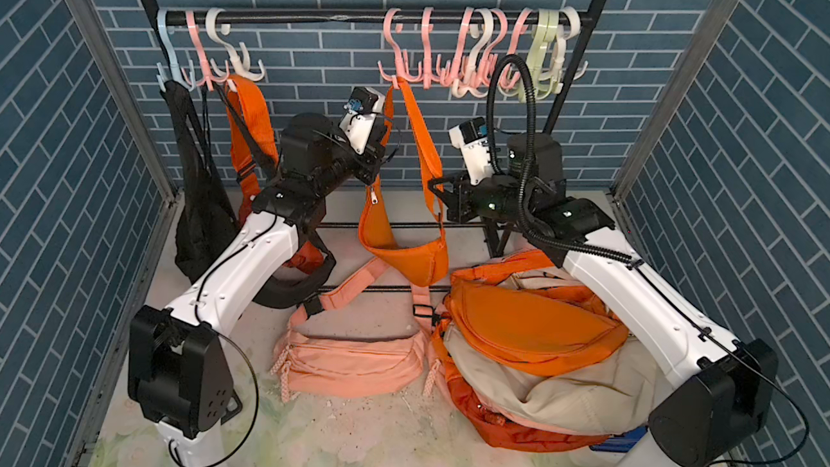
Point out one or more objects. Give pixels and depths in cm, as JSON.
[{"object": "beige bag", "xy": [615, 395], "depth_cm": 68.9}, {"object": "black bag", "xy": [210, 212], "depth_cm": 87.5}, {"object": "black clothes rack", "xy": [156, 16], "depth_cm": 63.8}, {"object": "white hook", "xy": [236, 65], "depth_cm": 72.8}, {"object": "white hook right end", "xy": [569, 21], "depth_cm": 65.5}]
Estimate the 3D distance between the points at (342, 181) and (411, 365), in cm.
37.6
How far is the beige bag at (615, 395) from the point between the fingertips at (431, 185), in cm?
41.7
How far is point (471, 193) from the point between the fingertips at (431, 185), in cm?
10.2
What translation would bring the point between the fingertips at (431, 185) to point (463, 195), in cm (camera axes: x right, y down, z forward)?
3.5, 2.4, -9.8
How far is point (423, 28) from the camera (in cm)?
65.4
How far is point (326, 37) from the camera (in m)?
0.946
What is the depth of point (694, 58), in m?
0.959
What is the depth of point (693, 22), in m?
0.936
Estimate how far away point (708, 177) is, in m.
0.947
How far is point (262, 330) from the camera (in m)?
0.989
